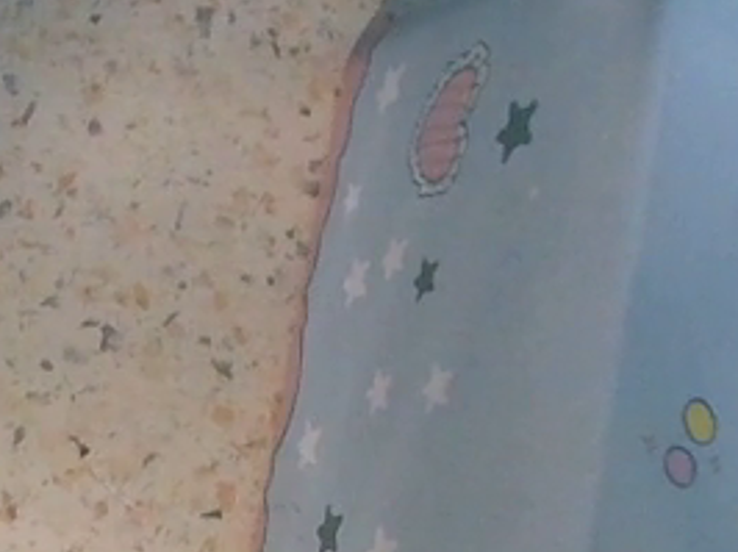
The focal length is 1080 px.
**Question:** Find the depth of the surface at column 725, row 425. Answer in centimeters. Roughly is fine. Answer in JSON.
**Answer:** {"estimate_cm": 10}

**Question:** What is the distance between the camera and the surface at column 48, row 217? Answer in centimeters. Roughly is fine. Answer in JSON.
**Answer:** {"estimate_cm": 14}

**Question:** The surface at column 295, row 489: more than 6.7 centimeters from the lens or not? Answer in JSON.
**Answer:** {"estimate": true}

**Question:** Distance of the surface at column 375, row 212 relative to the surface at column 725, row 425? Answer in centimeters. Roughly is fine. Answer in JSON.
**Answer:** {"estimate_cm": 6}

